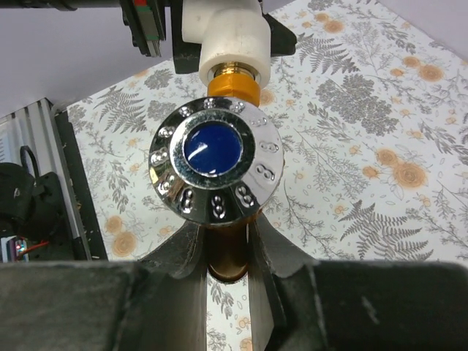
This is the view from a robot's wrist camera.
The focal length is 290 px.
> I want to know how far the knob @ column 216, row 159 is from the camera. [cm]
It's about 8.0cm away.
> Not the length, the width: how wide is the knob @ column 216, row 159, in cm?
roughly 3.9cm
